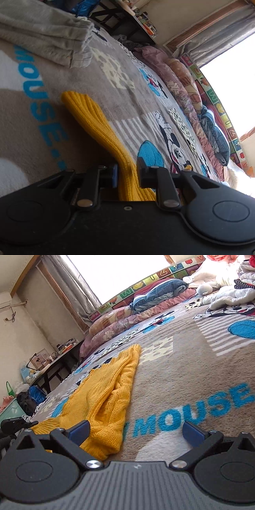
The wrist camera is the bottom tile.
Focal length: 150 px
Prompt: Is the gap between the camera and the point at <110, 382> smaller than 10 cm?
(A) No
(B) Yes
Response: A

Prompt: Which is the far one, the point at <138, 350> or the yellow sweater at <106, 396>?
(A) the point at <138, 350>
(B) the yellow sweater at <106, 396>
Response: A

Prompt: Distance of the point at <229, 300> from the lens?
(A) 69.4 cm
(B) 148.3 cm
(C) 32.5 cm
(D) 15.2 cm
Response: C

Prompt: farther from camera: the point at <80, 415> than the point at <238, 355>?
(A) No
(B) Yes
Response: B

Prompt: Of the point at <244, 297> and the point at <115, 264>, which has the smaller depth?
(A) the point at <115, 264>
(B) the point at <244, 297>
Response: B

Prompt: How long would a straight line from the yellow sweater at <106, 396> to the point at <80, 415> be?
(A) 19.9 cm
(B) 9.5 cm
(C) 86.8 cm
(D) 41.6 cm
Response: B

